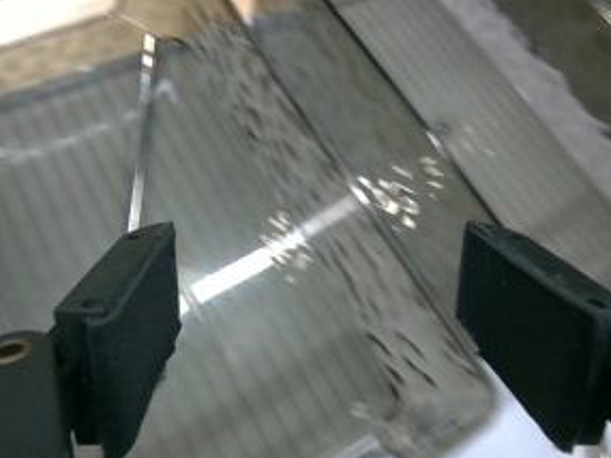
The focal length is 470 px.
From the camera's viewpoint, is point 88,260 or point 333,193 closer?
point 333,193

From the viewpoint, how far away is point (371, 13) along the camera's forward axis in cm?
33.3

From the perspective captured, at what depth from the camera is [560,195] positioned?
30.6 centimetres

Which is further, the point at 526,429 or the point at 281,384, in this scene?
the point at 526,429

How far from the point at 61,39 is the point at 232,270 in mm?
159

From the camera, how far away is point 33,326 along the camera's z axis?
20.8cm

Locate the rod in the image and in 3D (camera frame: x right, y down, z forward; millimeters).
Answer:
(142, 135), at (-92, -53, 256)

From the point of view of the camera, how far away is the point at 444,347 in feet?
0.599

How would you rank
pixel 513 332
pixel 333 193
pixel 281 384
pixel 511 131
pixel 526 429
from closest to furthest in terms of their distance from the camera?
1. pixel 513 332
2. pixel 333 193
3. pixel 281 384
4. pixel 526 429
5. pixel 511 131

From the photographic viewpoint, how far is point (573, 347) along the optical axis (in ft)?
0.239

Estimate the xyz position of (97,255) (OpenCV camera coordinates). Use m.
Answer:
(-0.104, 0.013, 0.226)

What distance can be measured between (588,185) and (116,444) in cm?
33.1

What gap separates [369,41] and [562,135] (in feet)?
0.476

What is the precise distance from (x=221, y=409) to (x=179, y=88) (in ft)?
0.597

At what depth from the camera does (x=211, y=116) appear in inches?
10.65

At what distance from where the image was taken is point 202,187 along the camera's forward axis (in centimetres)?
25.3

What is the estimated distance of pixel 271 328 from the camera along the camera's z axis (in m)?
0.232

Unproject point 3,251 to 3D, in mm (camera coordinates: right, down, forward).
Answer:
(-148, 11, 217)
